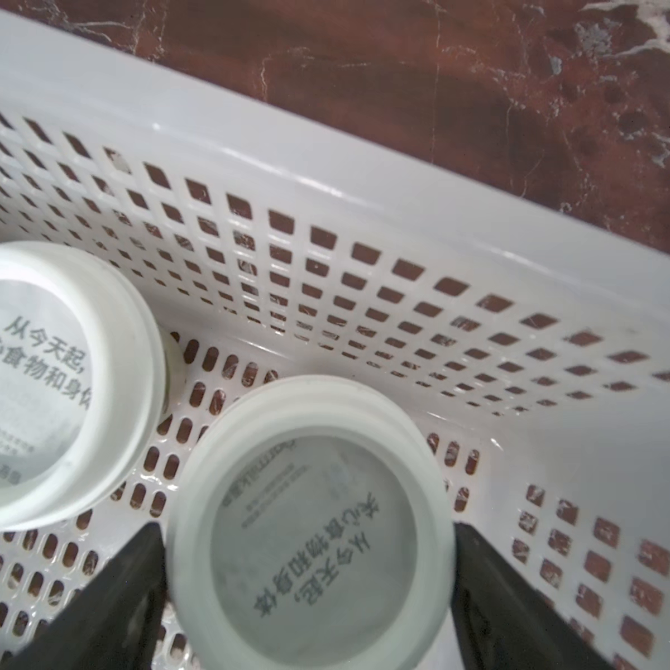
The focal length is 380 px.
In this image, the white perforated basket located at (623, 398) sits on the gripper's right.
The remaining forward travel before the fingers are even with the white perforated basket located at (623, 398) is 2.3 cm.
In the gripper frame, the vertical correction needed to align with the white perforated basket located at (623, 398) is 2.6 cm up.
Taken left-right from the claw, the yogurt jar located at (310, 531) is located 0.1 cm to the right.
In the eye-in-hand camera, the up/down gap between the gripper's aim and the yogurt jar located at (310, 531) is 1.2 cm up.
